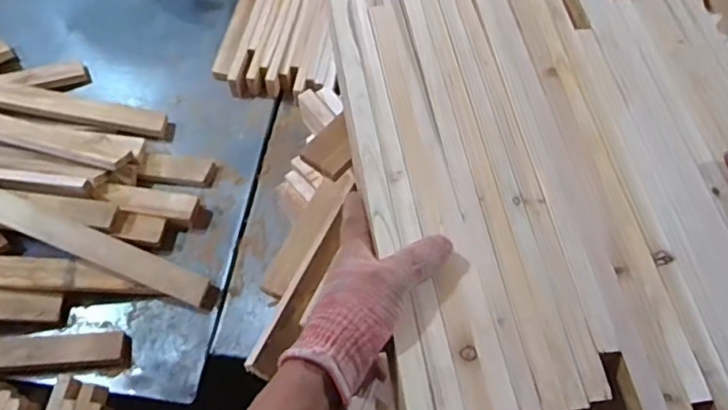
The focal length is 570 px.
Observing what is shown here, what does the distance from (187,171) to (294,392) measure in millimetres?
769

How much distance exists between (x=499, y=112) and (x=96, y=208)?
0.715m

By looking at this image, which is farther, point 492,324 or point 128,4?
point 128,4

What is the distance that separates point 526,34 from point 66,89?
36.69 inches

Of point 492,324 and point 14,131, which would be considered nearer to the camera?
point 492,324

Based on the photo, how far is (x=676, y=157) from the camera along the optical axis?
1.693ft

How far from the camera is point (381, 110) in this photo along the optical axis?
20.94 inches

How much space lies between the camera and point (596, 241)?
46.8cm

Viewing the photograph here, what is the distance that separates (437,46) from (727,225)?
30.9cm

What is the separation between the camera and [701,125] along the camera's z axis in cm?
53.4

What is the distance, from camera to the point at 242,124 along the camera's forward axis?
111.0 centimetres

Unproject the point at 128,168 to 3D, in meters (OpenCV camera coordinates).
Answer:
(-0.424, -0.066, 1.039)

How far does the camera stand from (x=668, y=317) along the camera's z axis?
434mm

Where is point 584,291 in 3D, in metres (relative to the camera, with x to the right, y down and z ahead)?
(0.170, 0.067, 0.440)

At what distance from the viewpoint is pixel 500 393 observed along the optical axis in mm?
387

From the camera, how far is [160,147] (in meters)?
1.085

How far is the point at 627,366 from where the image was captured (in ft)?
1.353

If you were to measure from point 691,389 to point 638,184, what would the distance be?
179mm

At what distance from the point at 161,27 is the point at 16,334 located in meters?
0.722

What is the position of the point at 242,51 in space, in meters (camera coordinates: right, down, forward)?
(-0.244, -0.309, 1.169)

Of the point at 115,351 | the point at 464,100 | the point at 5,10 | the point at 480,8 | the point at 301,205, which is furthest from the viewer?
the point at 5,10

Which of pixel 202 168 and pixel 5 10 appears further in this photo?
pixel 5 10

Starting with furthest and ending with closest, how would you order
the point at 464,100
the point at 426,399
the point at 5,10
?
the point at 5,10
the point at 464,100
the point at 426,399
